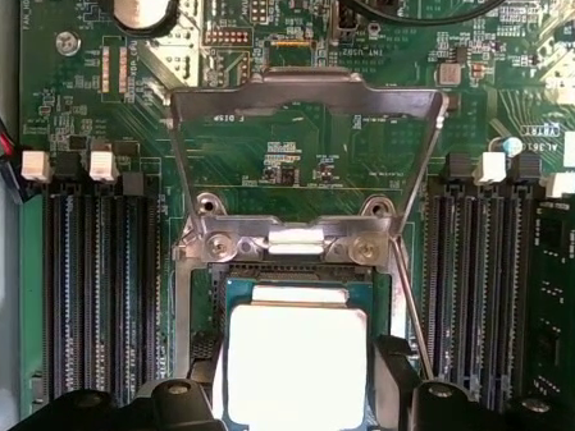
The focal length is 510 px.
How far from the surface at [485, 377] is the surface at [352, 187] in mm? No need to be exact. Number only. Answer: 76
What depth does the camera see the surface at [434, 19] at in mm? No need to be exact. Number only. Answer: 147
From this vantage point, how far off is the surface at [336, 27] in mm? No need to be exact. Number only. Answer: 161
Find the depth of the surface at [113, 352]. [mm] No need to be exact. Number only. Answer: 164
